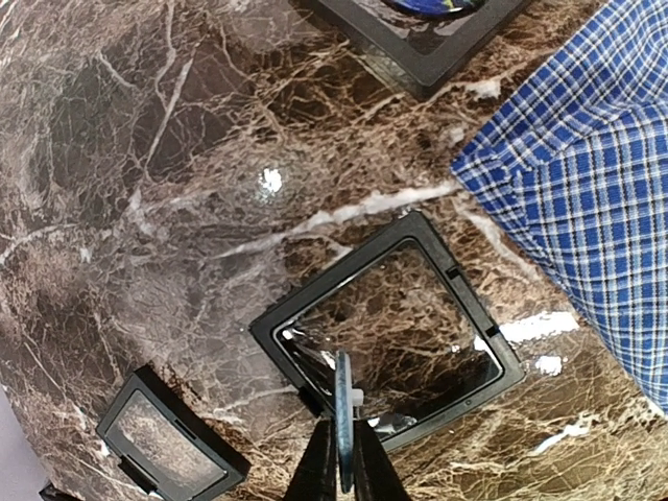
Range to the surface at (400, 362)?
The depth is 12cm.
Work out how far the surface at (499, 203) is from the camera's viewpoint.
9cm.
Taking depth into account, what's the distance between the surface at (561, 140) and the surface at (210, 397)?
Estimated: 15cm.
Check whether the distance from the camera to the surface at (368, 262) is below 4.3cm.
no
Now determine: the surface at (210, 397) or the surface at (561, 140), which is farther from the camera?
The surface at (210, 397), by depth.
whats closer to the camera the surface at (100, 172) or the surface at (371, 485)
The nearer one is the surface at (371, 485).
